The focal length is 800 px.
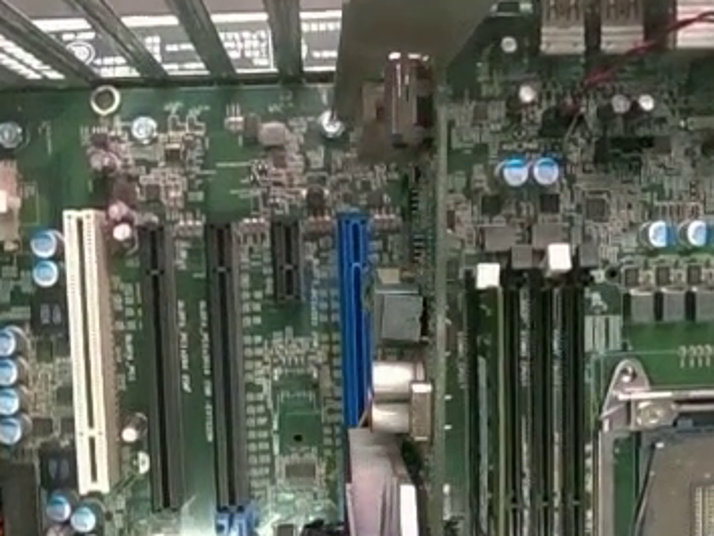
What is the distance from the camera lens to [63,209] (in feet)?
0.809

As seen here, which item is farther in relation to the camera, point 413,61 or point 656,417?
point 656,417

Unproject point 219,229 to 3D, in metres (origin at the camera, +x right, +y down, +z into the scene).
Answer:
(-0.042, -0.011, 0.241)

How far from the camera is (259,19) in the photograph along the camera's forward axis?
0.185m

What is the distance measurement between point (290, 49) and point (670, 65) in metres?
0.119

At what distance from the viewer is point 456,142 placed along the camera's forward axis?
0.252 metres

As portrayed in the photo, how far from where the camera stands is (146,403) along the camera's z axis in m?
0.248

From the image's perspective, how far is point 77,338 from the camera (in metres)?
0.237

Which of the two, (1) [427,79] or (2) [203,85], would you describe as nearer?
(1) [427,79]

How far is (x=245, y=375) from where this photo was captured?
0.250 metres

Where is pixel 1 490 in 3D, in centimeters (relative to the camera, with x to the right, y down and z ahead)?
(-10.4, 6.5, 22.6)

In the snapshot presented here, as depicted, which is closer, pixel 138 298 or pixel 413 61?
pixel 413 61

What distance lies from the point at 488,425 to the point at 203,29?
0.479ft

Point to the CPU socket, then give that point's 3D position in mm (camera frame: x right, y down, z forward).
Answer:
(706, 508), at (114, 79, 257)

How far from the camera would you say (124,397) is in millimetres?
248

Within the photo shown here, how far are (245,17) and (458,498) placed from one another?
0.159 m

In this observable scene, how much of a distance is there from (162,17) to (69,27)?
0.024 meters

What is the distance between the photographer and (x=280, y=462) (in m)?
0.251
